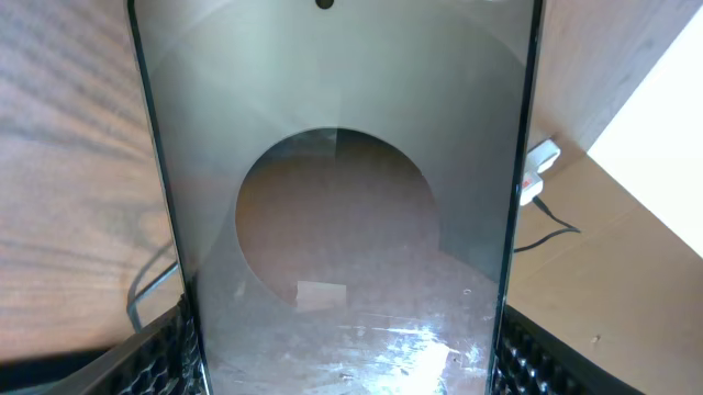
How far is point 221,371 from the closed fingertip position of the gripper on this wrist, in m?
0.038

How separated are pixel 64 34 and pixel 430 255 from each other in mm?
131

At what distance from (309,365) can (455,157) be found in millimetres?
66

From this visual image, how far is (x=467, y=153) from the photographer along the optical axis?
0.244ft

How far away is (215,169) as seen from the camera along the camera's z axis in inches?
3.08

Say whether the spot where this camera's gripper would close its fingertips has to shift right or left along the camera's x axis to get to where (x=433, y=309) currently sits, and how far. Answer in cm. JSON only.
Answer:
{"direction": "right", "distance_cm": 2.0}

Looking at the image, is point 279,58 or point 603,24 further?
point 603,24

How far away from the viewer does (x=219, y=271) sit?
0.086 meters

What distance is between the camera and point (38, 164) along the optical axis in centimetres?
14.3

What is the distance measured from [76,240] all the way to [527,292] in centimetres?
95.2

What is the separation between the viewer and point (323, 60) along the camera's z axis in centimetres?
7.0

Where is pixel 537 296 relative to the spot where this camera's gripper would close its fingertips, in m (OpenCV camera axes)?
(0.462, 0.216, 0.798)

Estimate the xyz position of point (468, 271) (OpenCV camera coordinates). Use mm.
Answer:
(26, 17, 83)

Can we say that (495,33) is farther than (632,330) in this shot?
No

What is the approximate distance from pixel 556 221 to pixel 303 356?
3.282 ft

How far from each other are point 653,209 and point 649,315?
25.3 centimetres

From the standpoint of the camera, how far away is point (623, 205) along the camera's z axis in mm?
893

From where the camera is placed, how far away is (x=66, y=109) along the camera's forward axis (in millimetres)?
132

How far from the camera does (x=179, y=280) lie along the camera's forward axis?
290 mm

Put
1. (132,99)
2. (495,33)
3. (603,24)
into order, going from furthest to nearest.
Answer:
1. (603,24)
2. (132,99)
3. (495,33)

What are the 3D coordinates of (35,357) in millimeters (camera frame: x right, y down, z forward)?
(-236, 118, 261)

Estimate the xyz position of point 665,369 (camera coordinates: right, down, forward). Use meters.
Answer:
(0.676, 0.374, 0.770)

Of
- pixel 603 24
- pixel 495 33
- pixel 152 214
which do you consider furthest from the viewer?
pixel 603 24

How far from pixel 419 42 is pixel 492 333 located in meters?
0.070

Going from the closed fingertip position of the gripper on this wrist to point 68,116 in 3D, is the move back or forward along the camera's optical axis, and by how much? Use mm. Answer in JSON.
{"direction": "forward", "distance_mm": 39}

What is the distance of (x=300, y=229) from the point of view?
0.082 meters

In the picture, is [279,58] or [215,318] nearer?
[279,58]
